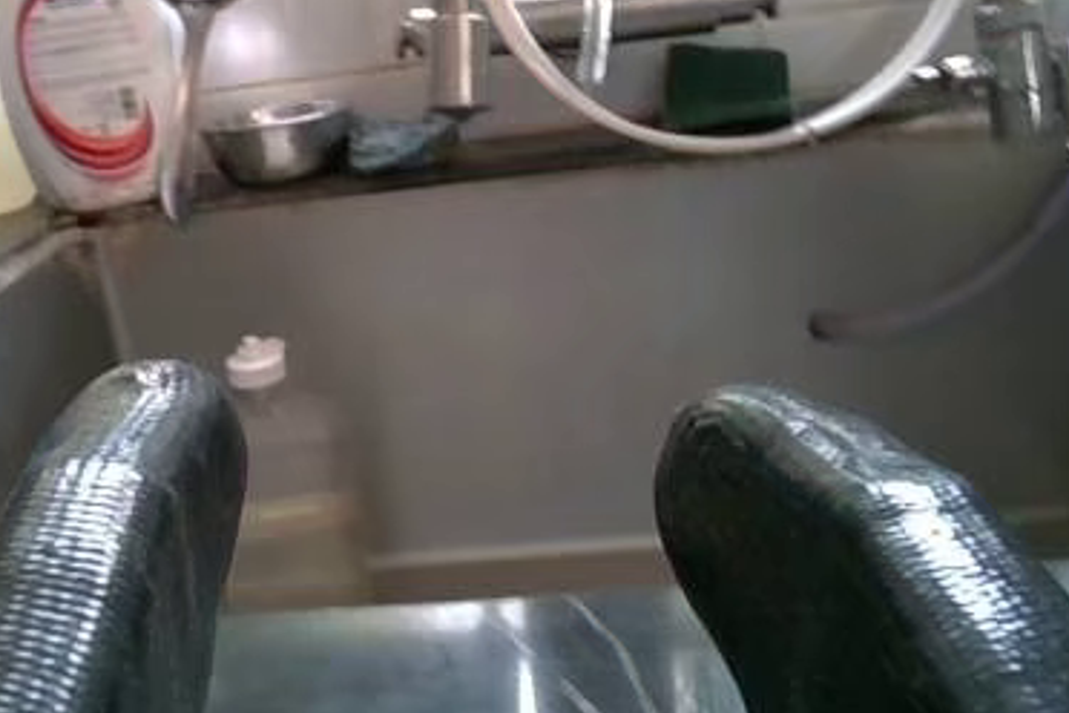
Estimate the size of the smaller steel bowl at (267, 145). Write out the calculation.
True span ≈ 7.0 cm
Edge pixels: (215, 156), (345, 131)
Span in pixels = √((345 - 215)² + (156 - 131)²) = 132 px
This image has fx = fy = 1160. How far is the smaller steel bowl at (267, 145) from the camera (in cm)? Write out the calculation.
Distance from the camera = focal length × true span / span in pixels = 1160 × 7.0 / 132 = 61.5 cm
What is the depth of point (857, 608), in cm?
6.9
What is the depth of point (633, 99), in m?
0.612
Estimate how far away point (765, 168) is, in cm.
56.9
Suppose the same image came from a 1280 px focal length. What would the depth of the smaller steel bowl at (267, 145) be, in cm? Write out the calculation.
Distance from the camera = focal length × true span / span in pixels = 1280 × 7.0 / 132 = 67.9 cm
